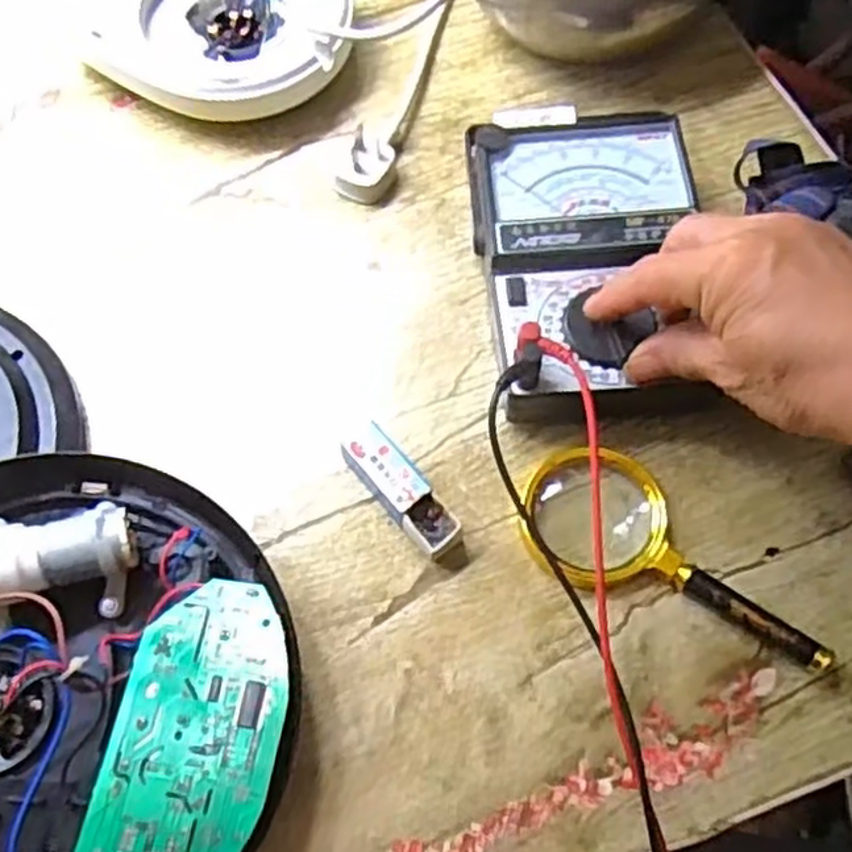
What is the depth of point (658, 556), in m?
0.39
